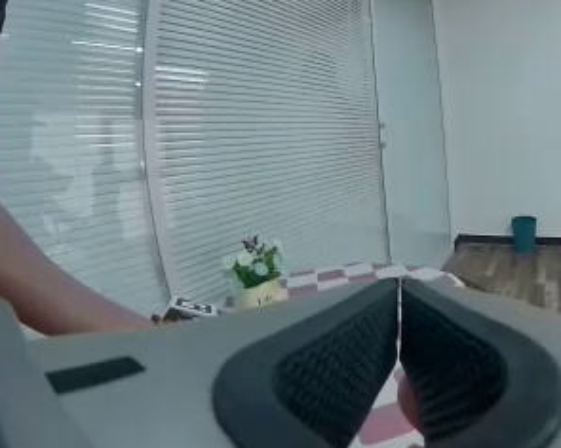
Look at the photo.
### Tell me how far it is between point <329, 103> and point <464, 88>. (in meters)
1.5

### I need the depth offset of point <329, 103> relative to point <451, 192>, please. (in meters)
-1.0

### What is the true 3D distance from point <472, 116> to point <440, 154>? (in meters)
0.5

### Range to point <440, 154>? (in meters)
1.8

